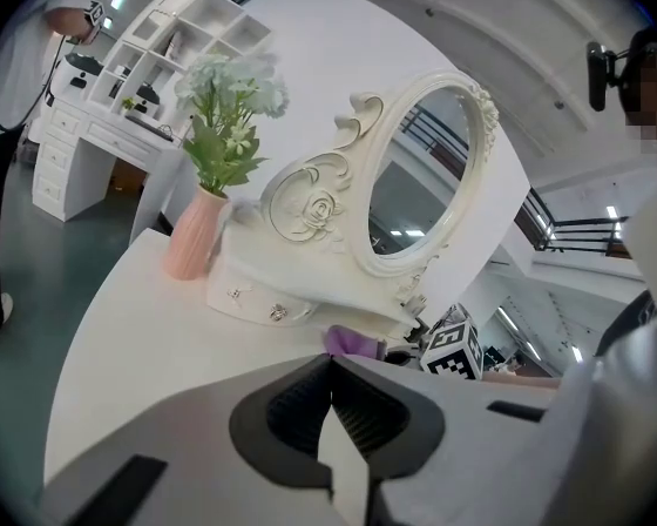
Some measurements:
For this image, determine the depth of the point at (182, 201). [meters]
about 1.214 meters
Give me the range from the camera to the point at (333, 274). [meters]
about 0.440 meters
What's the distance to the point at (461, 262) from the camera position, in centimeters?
about 75.2 centimeters
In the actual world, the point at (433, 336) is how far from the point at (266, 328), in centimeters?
about 26.6 centimeters
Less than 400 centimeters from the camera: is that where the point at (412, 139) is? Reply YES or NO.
YES
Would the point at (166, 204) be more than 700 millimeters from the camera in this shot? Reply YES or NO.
YES
